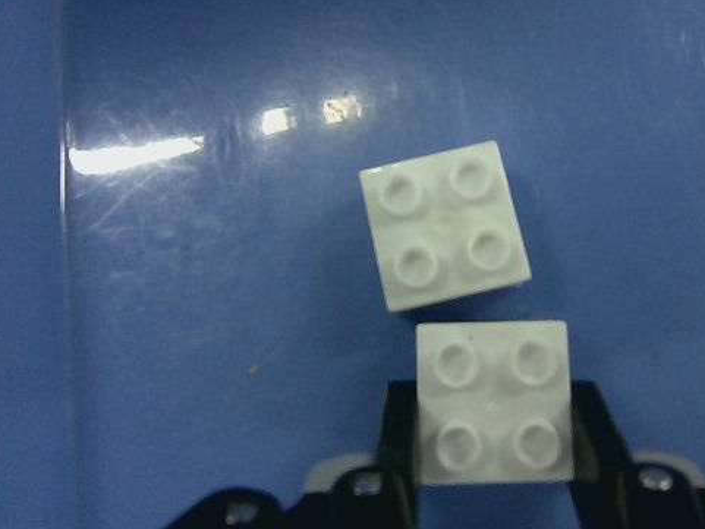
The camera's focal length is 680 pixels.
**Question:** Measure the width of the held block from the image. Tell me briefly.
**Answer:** The held block is roughly 3.2 centimetres across.

